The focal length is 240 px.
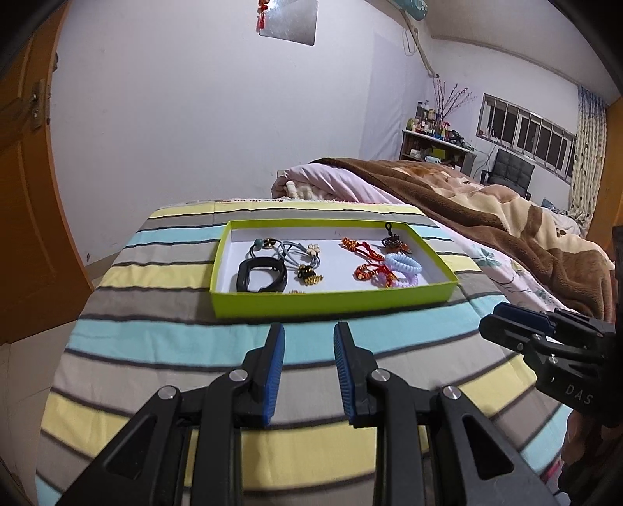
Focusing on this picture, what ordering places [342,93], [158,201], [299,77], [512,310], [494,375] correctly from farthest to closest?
[342,93]
[299,77]
[158,201]
[494,375]
[512,310]

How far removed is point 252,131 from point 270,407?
1392 millimetres

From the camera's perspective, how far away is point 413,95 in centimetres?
182.5

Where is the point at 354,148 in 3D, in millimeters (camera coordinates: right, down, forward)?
(374, -959, 1731)

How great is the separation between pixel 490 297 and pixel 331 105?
1.601 metres

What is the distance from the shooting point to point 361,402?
0.226 ft

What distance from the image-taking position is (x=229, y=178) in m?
1.237

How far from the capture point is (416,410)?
0.206 feet

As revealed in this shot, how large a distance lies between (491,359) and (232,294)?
283 mm

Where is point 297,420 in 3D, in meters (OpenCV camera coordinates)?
(-0.008, 0.112, 0.150)

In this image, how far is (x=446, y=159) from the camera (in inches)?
77.96

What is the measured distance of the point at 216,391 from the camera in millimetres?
67

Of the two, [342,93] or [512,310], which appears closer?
[512,310]

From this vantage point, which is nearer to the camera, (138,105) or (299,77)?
(138,105)

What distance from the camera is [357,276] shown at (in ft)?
0.949

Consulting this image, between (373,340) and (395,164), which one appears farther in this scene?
(395,164)

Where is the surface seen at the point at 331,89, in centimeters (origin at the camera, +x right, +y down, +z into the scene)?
(16.0, -120.9, 129.6)

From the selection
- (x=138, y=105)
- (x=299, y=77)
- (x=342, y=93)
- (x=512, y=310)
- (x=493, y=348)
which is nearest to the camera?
(x=512, y=310)

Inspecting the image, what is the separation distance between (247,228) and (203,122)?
1.027 meters

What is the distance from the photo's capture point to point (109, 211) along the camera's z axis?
33.92 inches

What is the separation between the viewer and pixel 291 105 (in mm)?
1207

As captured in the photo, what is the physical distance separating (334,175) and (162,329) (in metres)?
0.627

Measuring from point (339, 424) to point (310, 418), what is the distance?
0.022 m
